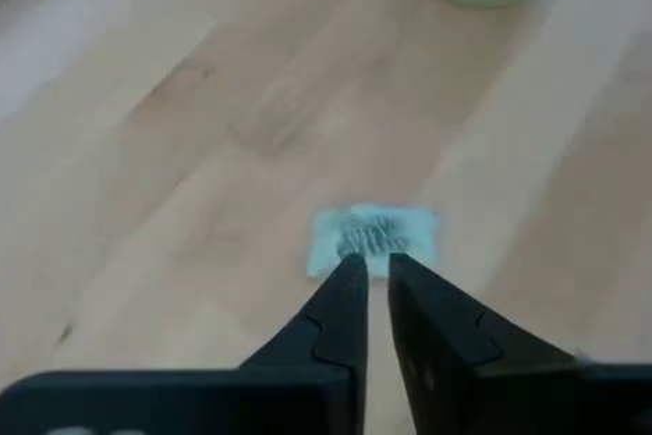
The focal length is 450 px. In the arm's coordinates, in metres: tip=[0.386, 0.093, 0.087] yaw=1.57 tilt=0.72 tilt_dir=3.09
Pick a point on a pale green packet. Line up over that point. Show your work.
Pale green packet: pixel (367, 230)
Going straight down, the gripper lands at: (346, 311)
Gap right in the image ≈ 0.010 m
Gap up in the image ≈ 0.035 m
Image right, in the arm's axes = (cos(yaw), sin(yaw)) = (cos(1.57), sin(1.57)) = (0.001, 1.000)
Image up, in the arm's axes = (-sin(yaw), cos(yaw)) = (-1.000, 0.001)
Move = gap right * image right + gap up * image up = 0.010 * (0.001, 1.000) + 0.035 * (-1.000, 0.001) = (-0.035, 0.010) m
Goal = tip + move = (0.386, 0.093) + (-0.035, 0.010) = (0.351, 0.103) m
Distance to move = sqrt((-0.035)^2 + 0.010^2) = 0.036 m
Lined up already (within 0.02 m)? 0.036 >= 0.02, so no
